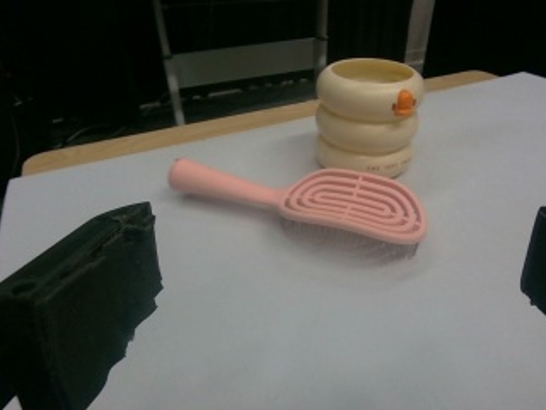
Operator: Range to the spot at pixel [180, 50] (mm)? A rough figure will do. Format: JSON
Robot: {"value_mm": 1701}
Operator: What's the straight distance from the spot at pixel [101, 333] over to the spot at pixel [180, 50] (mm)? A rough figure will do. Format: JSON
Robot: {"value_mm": 1821}
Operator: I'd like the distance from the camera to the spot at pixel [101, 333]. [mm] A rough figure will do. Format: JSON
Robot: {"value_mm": 71}
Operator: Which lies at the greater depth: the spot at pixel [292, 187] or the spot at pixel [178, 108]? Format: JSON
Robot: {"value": "spot at pixel [178, 108]"}
